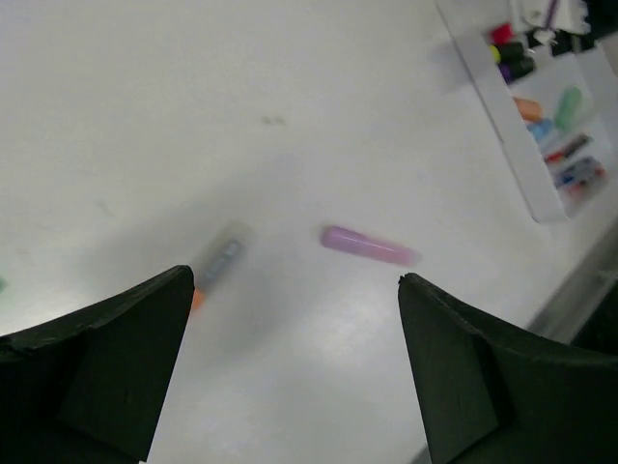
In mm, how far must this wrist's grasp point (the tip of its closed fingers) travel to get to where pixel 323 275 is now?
234

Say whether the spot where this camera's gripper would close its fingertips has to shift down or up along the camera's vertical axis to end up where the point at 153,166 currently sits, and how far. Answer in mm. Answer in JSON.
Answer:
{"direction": "up", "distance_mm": 75}

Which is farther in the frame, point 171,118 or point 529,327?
point 529,327

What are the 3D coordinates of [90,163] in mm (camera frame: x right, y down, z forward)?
(-175, -57, 300)

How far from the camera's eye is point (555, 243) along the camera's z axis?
555mm

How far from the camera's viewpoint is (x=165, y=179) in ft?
1.064

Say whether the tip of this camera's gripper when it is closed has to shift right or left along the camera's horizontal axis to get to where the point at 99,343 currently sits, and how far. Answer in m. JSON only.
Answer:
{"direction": "left", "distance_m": 0.042}

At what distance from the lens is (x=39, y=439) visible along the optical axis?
7.0 centimetres

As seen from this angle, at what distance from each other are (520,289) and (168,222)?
456mm

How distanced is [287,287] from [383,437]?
19.1 cm

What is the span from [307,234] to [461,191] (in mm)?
225

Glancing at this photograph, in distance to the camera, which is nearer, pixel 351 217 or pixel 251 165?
pixel 251 165

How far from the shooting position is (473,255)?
47.8 cm

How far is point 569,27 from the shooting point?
1.158 ft

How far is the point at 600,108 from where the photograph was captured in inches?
24.84

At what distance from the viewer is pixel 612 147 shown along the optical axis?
640mm

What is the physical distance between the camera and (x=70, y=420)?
0.248ft

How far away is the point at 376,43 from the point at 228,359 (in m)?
0.383

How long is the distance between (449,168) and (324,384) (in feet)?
0.980

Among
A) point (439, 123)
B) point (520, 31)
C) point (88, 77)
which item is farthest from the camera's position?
point (439, 123)

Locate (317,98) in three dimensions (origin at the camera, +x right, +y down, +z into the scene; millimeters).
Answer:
(9, -145, 400)

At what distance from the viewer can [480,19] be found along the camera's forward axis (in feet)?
1.731

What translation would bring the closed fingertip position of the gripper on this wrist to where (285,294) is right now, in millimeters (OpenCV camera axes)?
(-16, 39, 212)

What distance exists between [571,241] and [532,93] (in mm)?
231

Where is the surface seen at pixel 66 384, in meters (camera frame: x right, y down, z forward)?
(-0.048, 0.029, 0.074)

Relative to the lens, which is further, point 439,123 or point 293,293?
point 439,123

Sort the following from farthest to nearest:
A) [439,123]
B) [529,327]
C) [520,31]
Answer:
[529,327] > [439,123] > [520,31]
